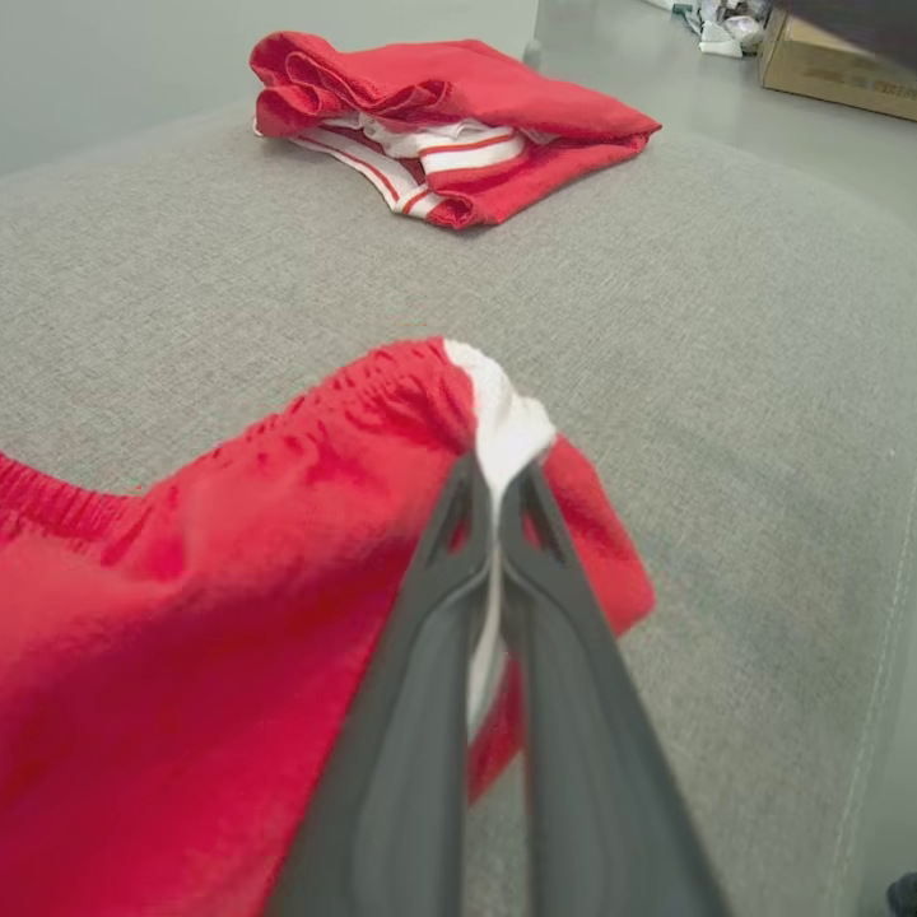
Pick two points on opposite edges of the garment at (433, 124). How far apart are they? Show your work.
True size ≈ 19.5 cm
Edges: (255, 49), (566, 181)
Apparent size = √((566 - 255)² + (181 - 49)²) = 338 px
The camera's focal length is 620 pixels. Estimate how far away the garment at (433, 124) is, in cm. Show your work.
Distance from the camera = focal length × true size / apparent size = 620 × 19.5 / 338 = 35.8 cm
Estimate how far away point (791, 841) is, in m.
0.168
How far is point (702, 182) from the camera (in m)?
0.435
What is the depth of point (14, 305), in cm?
24.1
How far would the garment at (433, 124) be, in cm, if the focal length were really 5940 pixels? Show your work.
Distance from the camera = focal length × true size / apparent size = 5940 × 19.5 / 338 = 342.7 cm
